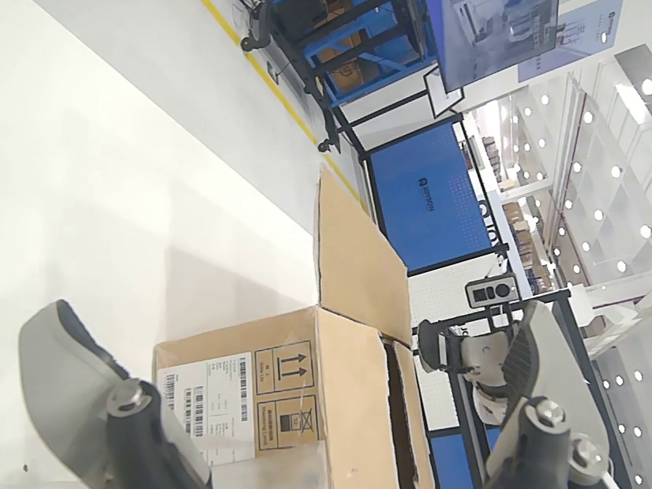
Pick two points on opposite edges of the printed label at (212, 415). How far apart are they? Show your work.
Physical size ≈ 7.6 cm
Edge pixels: (203, 361), (221, 463)
Apparent size = √((221 − 203)² + (463 − 361)²) = 104 px
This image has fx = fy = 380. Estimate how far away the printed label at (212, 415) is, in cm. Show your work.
Distance from the camera = focal length × physical size / apparent size = 380 × 7.6 / 104 = 27.8 cm
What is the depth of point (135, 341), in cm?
31.2
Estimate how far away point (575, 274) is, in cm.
527.7
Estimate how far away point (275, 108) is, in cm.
238.0
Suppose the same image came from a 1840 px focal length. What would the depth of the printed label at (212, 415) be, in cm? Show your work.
Distance from the camera = focal length × physical size / apparent size = 1840 × 7.6 / 104 = 134.5 cm
